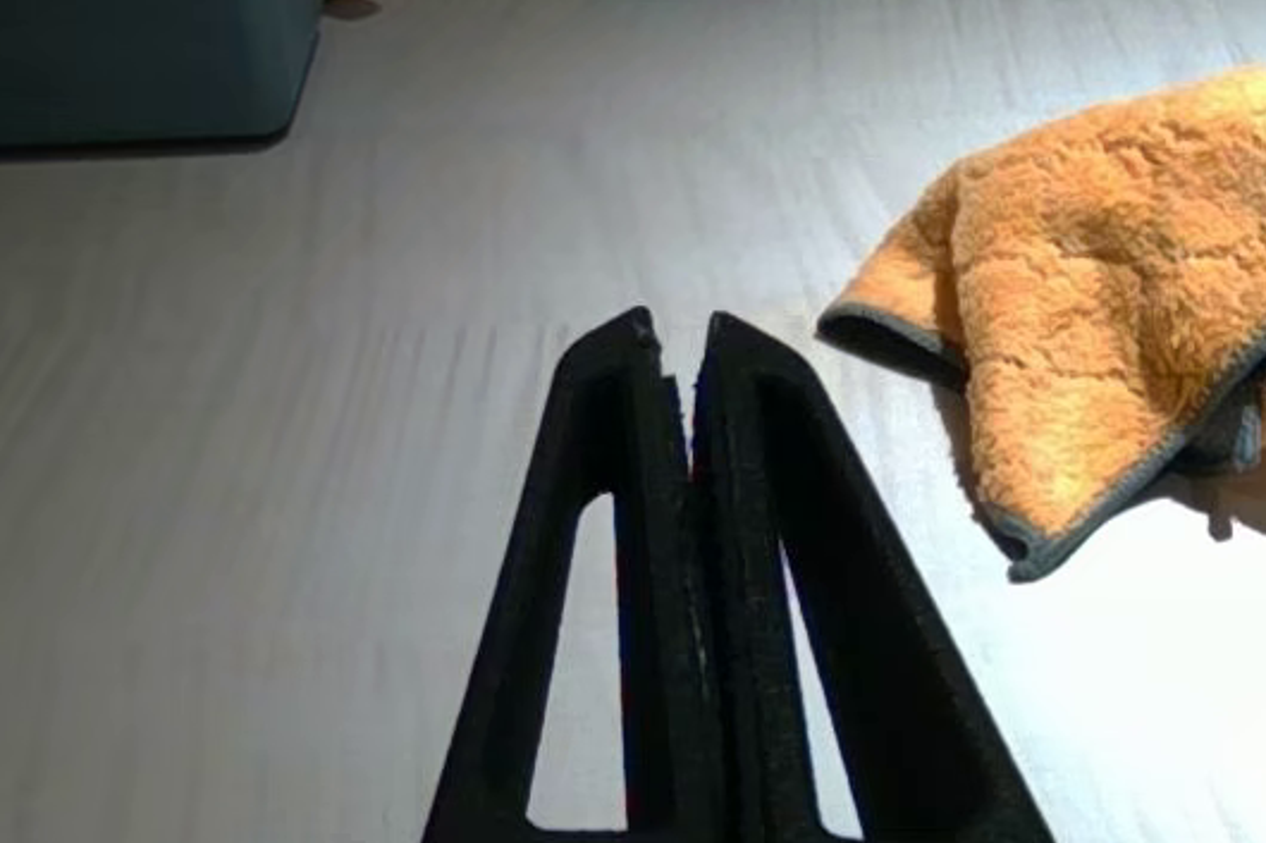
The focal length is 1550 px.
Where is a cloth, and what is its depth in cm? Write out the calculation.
Location: (1171, 275)
Edge pixels: (1081, 110), (1221, 468)
Apparent size = sqrt((1221 - 1081)^2 + (468 - 110)^2) = 384 px
True size ≈ 10.1 cm
Distance = focal length * true size / apparent size = 1550 * 10.1 / 384 = 40.8 cm
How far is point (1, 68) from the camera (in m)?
0.545
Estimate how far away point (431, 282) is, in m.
0.489
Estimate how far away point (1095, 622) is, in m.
0.364
